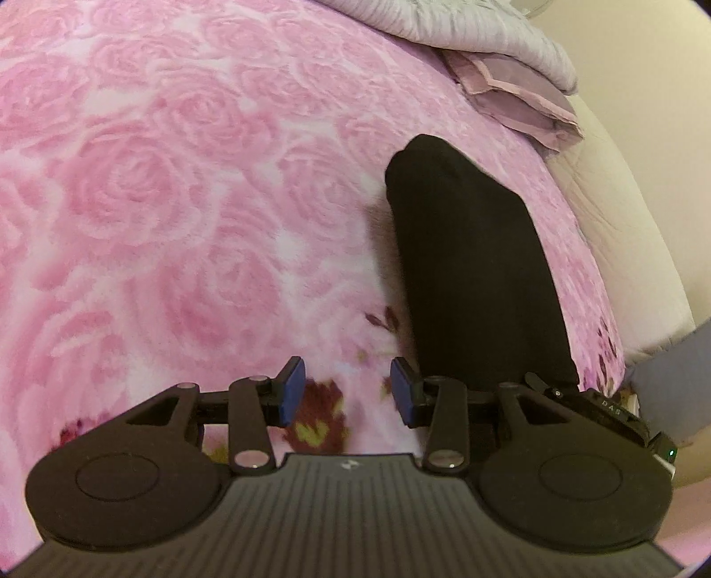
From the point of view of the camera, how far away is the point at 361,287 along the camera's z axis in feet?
0.795

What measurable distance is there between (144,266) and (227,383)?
0.258 feet

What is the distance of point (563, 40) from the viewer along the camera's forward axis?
0.820 meters

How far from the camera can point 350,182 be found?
0.291m

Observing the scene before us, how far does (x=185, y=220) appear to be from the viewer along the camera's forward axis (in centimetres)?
18.4

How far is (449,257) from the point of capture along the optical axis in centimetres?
20.9

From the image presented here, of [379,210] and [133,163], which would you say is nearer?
[133,163]

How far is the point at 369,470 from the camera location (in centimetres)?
6.0

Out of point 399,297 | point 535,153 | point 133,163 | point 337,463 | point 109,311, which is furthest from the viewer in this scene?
point 535,153

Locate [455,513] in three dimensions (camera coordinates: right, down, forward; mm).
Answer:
(19, 40, 46)

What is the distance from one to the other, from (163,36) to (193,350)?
34.0 centimetres

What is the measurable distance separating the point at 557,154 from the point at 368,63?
2.480 ft

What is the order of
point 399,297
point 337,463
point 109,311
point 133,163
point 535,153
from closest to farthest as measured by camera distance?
1. point 337,463
2. point 109,311
3. point 133,163
4. point 399,297
5. point 535,153

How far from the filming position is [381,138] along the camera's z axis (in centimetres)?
36.8

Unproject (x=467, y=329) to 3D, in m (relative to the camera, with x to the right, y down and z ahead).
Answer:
(0.071, 0.026, 0.193)

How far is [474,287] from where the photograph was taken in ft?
0.655

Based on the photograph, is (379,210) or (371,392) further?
(379,210)

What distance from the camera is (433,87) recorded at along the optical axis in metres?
0.593

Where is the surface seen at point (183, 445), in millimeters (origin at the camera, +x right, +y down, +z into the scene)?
(-37, 35, 60)

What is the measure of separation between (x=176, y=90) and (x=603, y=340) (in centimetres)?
81.9

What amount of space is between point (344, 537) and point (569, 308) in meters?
0.600

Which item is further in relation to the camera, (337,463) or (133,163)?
(133,163)

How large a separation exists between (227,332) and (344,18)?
2.220 ft
